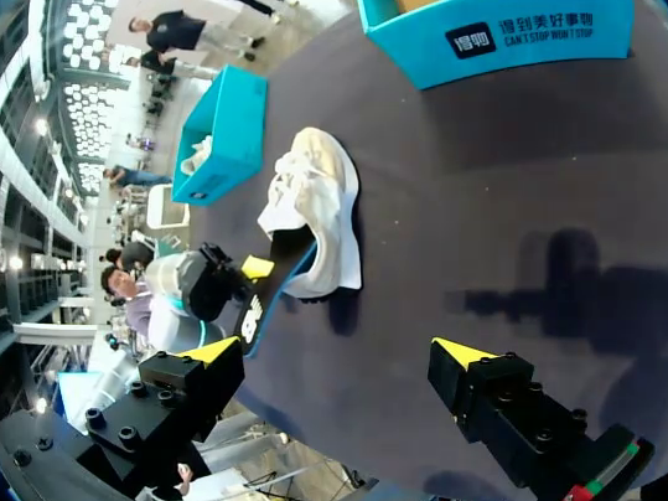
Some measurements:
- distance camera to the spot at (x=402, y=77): 345 mm
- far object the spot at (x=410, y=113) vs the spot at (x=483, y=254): the spot at (x=410, y=113)
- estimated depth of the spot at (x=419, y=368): 318 mm
